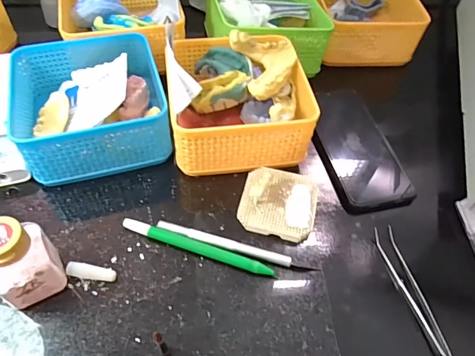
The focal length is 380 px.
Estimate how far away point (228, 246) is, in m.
0.317
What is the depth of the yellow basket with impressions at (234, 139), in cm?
37.4
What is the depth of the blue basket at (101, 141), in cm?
37.4
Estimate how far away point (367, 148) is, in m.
0.413
